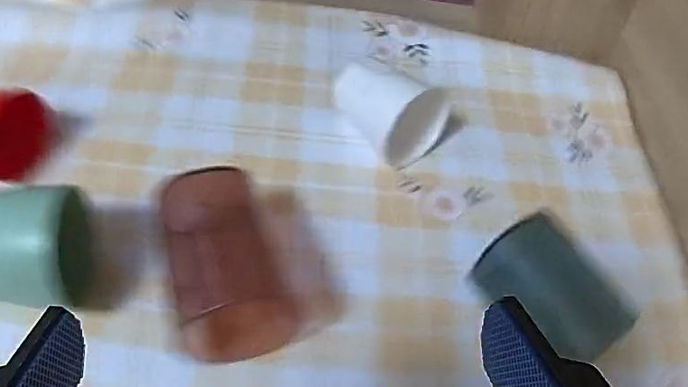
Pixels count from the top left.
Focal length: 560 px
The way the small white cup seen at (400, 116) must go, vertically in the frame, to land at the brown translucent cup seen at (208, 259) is down.
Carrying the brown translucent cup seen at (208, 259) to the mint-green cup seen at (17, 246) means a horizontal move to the left in the frame.
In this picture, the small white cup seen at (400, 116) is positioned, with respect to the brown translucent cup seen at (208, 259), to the right.
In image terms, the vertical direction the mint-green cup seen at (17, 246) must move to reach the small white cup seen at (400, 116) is up.
